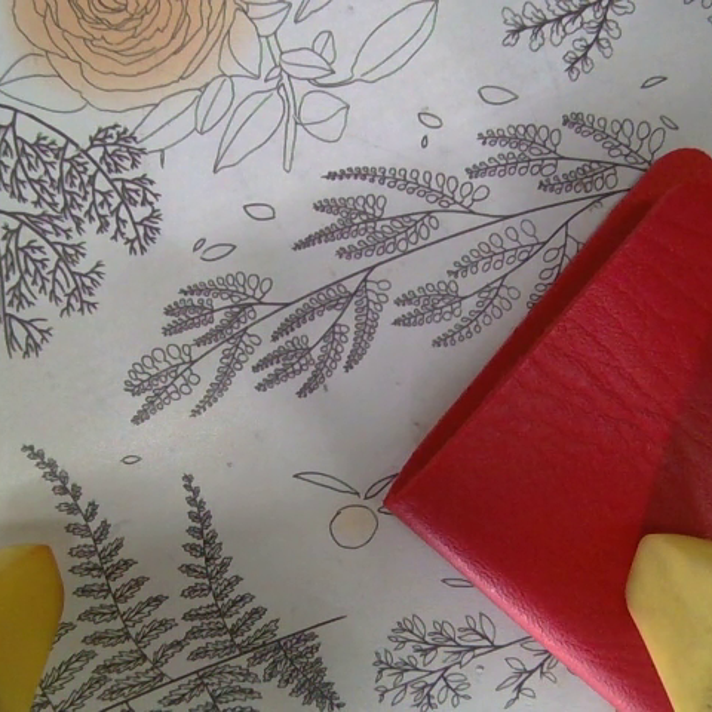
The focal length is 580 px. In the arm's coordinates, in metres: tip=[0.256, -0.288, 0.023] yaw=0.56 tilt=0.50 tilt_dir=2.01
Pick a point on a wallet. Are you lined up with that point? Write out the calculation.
Wallet: pixel (638, 408)
Going straight down, the gripper lands at: (343, 552)
Error right in the picture ≈ 0.046 m
Error up in the picture ≈ 0.025 m
Picture right, in the arm's axes = (cos(yaw), sin(yaw)) = (cos(0.56), sin(0.56)) = (0.847, 0.531)
Picture up, in the arm's axes = (-sin(yaw), cos(yaw)) = (-0.531, 0.847)
Move = error right · picture right + error up · picture up = 0.046 · (0.847, 0.531) + 0.025 · (-0.531, 0.847) = (0.026, 0.046) m
Target = tip + move = (0.256, -0.288) + (0.026, 0.046) = (0.282, -0.242) m
Distance to move = √(0.026² + 0.046²) = 0.053 m
Lined up (within 0.02 m)? 0.053 ≥ 0.02, so no
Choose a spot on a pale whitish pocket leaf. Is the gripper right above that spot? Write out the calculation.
Pale whitish pocket leaf: pixel (257, 117)
Going straight down, the gripper lands at: (343, 552)
Error right in the picture ≈ -0.014 m
Error up in the picture ≈ 0.077 m
Picture right, in the arm's axes = (cos(yaw), sin(yaw)) = (cos(0.56), sin(0.56)) = (0.847, 0.531)
Picture up, in the arm's axes = (-sin(yaw), cos(yaw)) = (-0.531, 0.847)
Move = error right · picture right + error up · picture up = -0.014 · (0.847, 0.531) + 0.077 · (-0.531, 0.847) = (-0.053, 0.058) m
Target = tip + move = (0.256, -0.288) + (-0.053, 0.058) = (0.203, -0.230) m
Distance to move = √((-0.053)² + 0.058²) = 0.079 m
Lined up (within 0.02 m)? 0.079 ≥ 0.02, so no
